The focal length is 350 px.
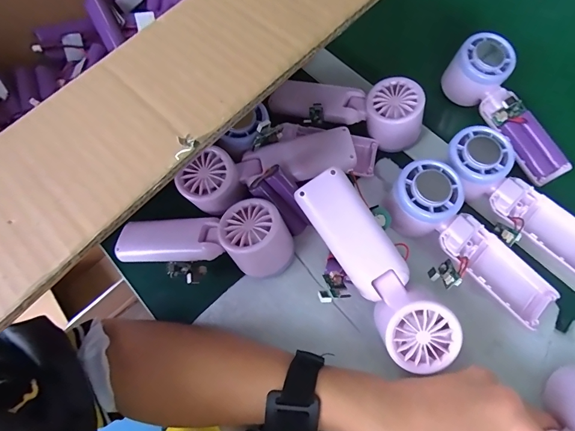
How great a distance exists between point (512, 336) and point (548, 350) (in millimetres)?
28

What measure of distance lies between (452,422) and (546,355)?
13.1cm

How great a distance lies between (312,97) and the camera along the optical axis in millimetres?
372

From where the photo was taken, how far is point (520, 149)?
0.35m

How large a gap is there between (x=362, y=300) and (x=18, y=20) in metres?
0.62

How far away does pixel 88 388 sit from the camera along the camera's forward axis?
248 millimetres

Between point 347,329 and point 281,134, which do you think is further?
point 281,134

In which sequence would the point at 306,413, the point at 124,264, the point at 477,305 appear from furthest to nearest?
the point at 124,264 → the point at 477,305 → the point at 306,413

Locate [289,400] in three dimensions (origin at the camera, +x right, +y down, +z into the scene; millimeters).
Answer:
(2, 121, 230)

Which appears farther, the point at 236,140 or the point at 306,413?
the point at 236,140

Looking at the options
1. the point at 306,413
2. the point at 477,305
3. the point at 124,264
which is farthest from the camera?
the point at 124,264

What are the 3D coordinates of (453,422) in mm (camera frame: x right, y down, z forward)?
(105, 130, 219)

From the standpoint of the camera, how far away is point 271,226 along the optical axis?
293mm

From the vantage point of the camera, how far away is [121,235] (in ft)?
1.15

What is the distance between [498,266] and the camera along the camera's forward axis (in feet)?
1.00

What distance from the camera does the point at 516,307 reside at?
0.977 ft

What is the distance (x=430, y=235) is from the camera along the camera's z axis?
1.078 ft

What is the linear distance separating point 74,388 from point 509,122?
0.44 metres

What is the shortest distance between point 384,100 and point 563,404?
0.958 ft

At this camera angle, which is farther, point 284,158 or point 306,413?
point 284,158

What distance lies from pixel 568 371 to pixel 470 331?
0.253ft

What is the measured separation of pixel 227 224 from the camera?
12.02 inches

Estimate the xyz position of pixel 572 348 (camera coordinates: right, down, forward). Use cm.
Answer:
(23.7, 11.1, 28.4)
